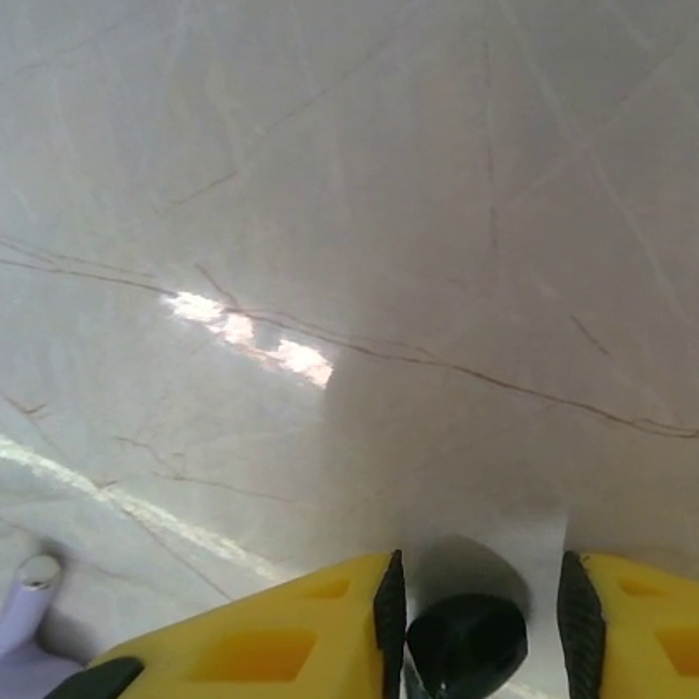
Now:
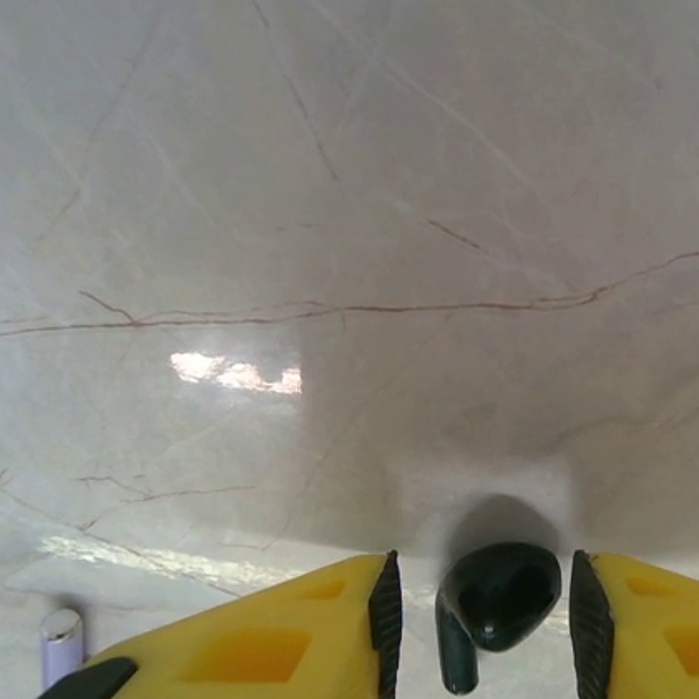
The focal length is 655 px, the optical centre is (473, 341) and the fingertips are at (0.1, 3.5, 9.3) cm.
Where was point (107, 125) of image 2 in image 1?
[291, 121]
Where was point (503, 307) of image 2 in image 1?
[606, 416]
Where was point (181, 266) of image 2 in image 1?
[307, 274]
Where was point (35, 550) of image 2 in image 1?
[41, 490]
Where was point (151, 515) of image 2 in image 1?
[174, 495]
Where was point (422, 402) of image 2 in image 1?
[491, 476]
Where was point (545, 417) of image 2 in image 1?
[604, 527]
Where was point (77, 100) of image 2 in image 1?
[271, 89]
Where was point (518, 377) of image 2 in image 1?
[594, 483]
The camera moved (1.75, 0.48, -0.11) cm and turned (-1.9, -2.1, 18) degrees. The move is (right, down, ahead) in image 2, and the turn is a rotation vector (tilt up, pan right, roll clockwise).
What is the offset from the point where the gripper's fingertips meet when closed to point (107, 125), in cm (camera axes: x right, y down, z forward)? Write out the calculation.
In image 1: (291, 121)
Lens distortion: small
Corrected for the turn = (291, 121) rotated by (1.9, 2.1, -18) degrees = (252, 163)
Parallax in x = 252 − 107 = 145 px
Pixels from centre = 252 − 473 = -221 px
Depth = (focal length × move right − pixels from centre × move ahead) ÷ parallax = (655 × 1.75 − (-221) × (-0.11)) ÷ 145 = (1146.25 − 24.31) ÷ 145 = 1121.94 ÷ 145 = 7.7 cm
Right of the camera = (x − centre x) × depth ÷ focal length = (107 − 473) × 7.7 ÷ 655 = -4.3 cm
Down from the camera = (y − centre y) × depth ÷ focal length = (125 − 341) × 7.7 ÷ 655 = -2.5 cm
From the fingertips = (right, down, depth) − fingertips = (-4.3, -2.5, 7.7) − (0.1, 3.5, 9.3) = (-4.4, -6.0, -1.6) cm
If I closed now, would that point be between the fingertips? no
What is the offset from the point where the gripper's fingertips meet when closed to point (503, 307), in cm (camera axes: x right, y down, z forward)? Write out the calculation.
In image 1: (606, 416)
Lens distortion: small
Corrected for the turn = (606, 416) rotated by (1.9, 2.1, -18) degrees = (644, 346)
Parallax in x = 644 − 503 = 141 px
Pixels from centre = 644 − 473 = 171 px
Depth = (focal length × move right − pixels from centre × move ahead) ÷ parallax = (655 × 1.75 − 171 × (-0.11)) ÷ 141 = (1146.25 − (-18.81)) ÷ 141 = 1165.06 ÷ 141 = 8.3 cm
Right of the camera = (x − centre x) × depth ÷ focal length = (503 − 473) × 8.3 ÷ 655 = 0.4 cm
Down from the camera = (y − centre y) × depth ÷ focal length = (307 − 341) × 8.3 ÷ 655 = -0.4 cm
From the fingertips = (right, down, depth) − fingertips = (0.4, -0.4, 8.3) − (0.1, 3.5, 9.3) = (0.3, -3.9, -1.0) cm
If I closed now, would that point be between the fingertips? no
